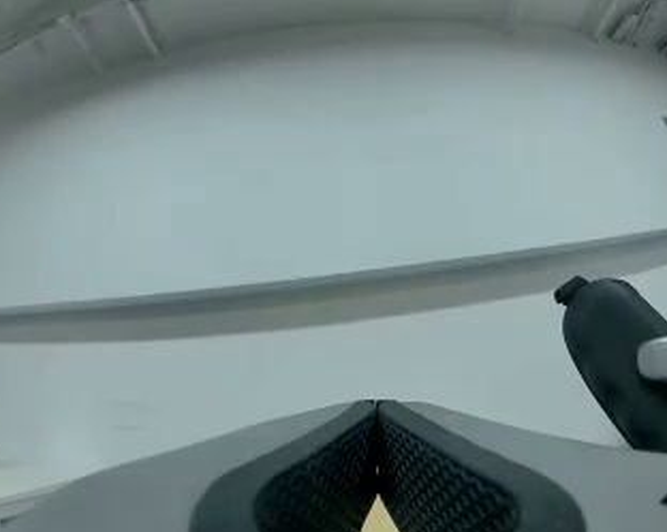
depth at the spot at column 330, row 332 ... 1.3 meters
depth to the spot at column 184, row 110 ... 1.6 meters
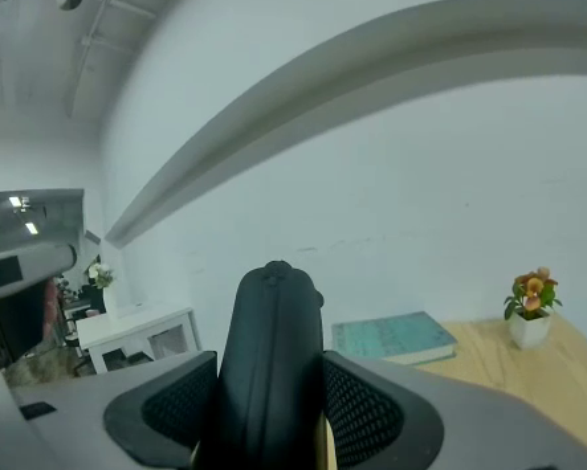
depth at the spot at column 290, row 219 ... 0.7 meters
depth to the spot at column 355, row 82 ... 0.5 meters
